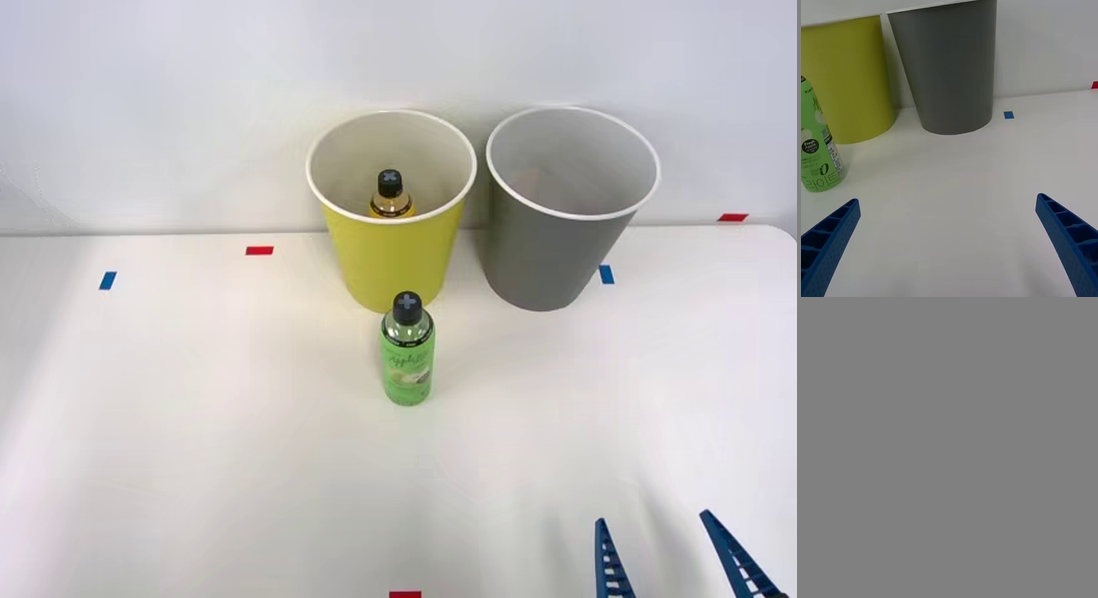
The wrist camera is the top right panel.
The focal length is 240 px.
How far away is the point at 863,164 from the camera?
1.385 feet

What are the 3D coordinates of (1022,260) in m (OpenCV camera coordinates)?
(0.070, 0.108, 0.241)

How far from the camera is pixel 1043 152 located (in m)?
0.389

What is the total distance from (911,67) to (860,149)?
7.30 inches

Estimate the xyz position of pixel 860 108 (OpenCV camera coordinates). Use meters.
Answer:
(-0.172, -0.077, 0.461)

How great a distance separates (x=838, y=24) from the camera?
0.368 metres

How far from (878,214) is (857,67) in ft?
0.859

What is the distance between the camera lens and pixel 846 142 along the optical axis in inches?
19.42

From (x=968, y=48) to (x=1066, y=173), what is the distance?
241 mm

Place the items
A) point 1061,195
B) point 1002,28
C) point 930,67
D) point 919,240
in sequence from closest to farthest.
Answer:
point 919,240, point 1061,195, point 930,67, point 1002,28

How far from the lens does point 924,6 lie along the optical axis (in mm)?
339

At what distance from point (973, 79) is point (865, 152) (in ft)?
0.793

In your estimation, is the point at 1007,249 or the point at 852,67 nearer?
the point at 1007,249

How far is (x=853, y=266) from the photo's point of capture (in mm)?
257

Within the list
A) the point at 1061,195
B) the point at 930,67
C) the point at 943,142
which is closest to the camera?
the point at 1061,195

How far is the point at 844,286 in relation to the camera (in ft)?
0.789

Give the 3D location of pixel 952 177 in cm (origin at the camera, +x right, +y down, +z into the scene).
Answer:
(0.5, 4.3, 36.3)

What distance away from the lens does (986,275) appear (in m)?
0.233

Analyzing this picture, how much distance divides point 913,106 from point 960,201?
1.241ft

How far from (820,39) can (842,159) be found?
0.208 meters

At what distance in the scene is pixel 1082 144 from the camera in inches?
15.51

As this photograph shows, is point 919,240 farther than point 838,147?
No

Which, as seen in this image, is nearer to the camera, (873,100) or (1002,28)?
(873,100)
